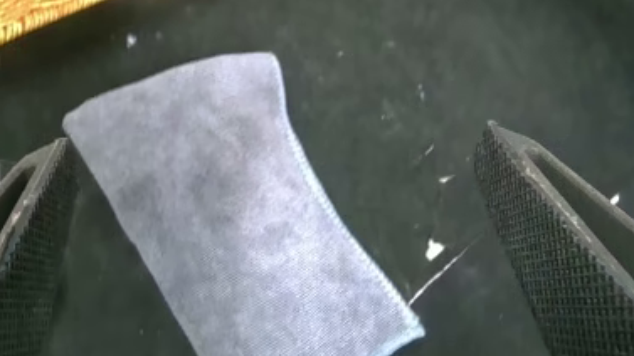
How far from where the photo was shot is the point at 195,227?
23.6 centimetres

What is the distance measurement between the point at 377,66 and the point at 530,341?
180mm

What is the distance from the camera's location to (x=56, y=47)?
26.3 cm

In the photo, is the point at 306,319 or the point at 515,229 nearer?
the point at 515,229

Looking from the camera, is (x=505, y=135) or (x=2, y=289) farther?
(x=505, y=135)

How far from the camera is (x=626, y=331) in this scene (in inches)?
3.26

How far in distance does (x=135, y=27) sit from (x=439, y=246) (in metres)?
0.209

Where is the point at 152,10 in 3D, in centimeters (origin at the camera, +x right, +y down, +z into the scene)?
(-9.2, -9.4, 29.3)

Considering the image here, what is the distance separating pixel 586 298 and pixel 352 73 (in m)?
0.258

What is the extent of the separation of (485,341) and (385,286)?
7.1cm

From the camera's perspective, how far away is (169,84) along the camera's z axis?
251 millimetres

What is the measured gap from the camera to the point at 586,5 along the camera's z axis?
439 mm

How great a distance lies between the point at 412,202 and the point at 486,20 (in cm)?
15.5

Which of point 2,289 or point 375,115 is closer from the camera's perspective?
point 2,289

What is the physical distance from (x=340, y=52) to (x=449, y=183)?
0.102m

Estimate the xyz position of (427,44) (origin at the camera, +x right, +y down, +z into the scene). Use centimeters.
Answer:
(7.0, -8.7, 36.6)

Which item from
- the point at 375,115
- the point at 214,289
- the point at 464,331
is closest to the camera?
the point at 214,289

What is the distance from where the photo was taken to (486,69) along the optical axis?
1.242 feet

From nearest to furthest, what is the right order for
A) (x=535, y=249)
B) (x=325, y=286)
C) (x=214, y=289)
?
(x=535, y=249)
(x=214, y=289)
(x=325, y=286)

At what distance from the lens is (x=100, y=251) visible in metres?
0.242

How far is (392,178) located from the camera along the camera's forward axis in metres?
0.321

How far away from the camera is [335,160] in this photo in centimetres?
31.0

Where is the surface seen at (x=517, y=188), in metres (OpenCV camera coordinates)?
(0.037, 0.002, 0.108)
